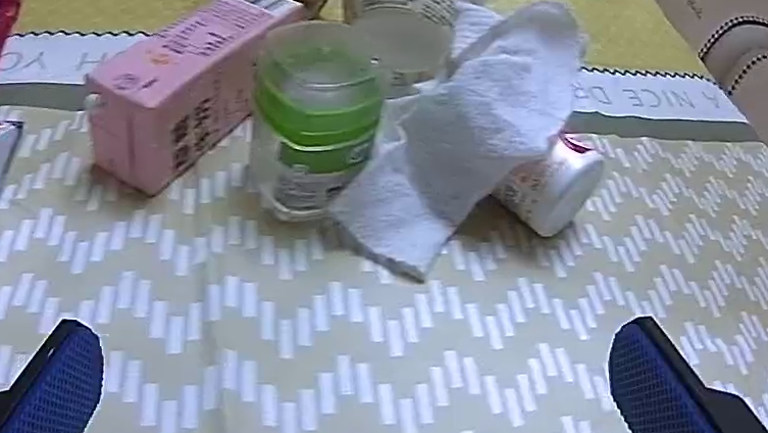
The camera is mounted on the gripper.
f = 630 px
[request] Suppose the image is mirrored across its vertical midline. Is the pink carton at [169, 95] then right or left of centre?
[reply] right
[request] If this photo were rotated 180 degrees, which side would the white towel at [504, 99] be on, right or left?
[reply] left
